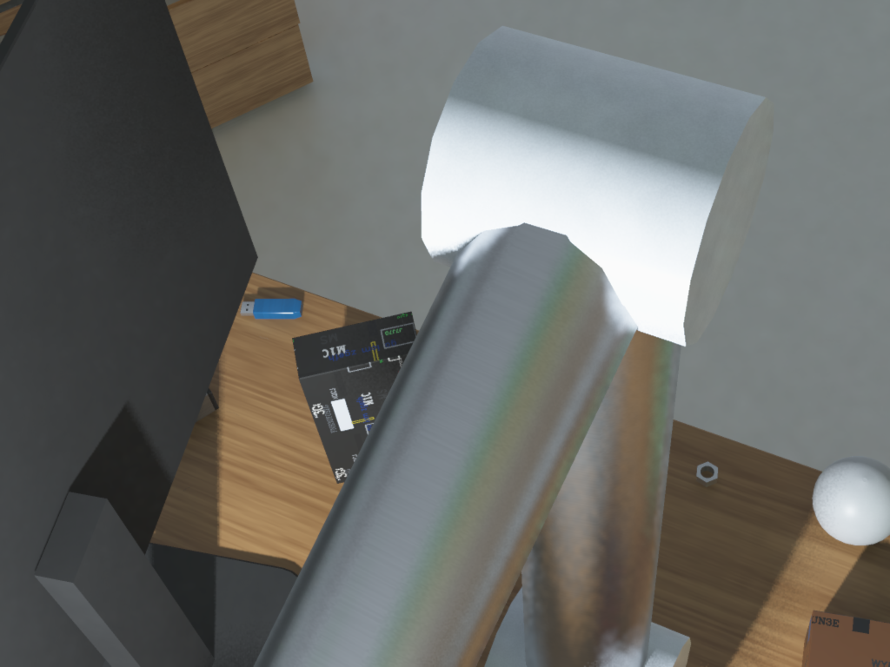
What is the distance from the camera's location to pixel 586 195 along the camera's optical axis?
51.6 cm

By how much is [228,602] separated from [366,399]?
0.196 metres

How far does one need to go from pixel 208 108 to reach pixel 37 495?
1.684 metres

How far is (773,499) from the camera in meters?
1.115

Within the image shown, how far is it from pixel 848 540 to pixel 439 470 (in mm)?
629

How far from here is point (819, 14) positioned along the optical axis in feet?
8.157

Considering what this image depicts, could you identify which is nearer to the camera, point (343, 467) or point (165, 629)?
point (165, 629)

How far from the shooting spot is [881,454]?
2016mm

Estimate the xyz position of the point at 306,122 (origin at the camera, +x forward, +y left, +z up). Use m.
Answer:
(2.473, 0.239, 0.364)

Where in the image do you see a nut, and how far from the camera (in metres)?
(708, 468), 1.131 metres

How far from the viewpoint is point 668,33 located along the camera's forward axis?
8.198 feet

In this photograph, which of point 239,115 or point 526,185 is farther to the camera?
point 239,115

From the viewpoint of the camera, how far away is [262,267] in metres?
2.312

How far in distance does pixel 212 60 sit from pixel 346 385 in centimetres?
141.6

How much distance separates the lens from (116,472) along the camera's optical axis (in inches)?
36.51

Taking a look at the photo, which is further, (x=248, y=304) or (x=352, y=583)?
(x=248, y=304)

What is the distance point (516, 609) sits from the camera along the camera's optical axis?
0.903m

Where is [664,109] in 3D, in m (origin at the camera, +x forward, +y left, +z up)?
(0.518, -0.079, 0.081)
